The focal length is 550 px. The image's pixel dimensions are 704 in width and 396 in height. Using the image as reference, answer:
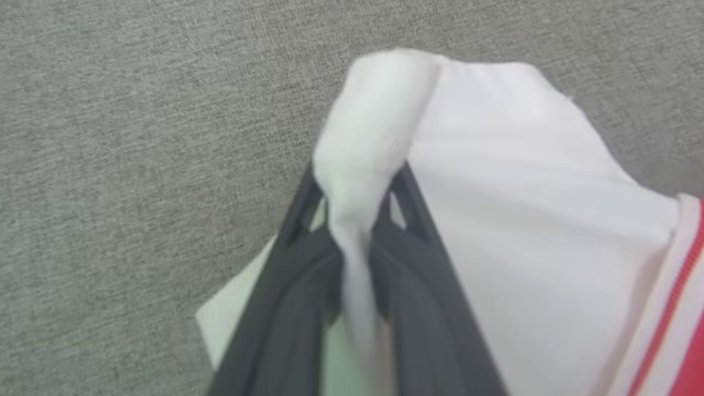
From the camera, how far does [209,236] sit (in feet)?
0.565

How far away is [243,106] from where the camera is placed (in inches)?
7.18

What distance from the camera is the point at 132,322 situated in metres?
0.166

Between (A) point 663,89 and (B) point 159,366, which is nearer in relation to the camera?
(B) point 159,366

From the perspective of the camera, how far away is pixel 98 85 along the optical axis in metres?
0.184

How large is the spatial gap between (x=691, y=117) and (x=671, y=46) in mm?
29

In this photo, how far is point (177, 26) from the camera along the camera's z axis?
191 mm

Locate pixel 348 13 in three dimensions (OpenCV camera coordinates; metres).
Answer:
(-0.001, -0.067, 0.192)

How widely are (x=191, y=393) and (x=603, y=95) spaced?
0.162 metres

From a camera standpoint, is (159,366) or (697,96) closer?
(159,366)

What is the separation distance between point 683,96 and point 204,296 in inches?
6.93

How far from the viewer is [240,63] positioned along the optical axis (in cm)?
18.6

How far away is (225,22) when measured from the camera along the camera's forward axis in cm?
19.1

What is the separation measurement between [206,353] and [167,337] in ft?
0.040

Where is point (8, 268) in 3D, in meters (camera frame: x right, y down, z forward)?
(-0.102, 0.021, 0.169)

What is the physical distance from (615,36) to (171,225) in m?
0.168

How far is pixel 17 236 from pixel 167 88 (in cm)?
6.3

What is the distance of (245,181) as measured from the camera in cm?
17.6

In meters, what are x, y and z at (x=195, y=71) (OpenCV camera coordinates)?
(-0.054, -0.043, 0.186)

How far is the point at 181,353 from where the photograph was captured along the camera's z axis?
6.50 inches

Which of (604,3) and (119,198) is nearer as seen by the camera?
(119,198)
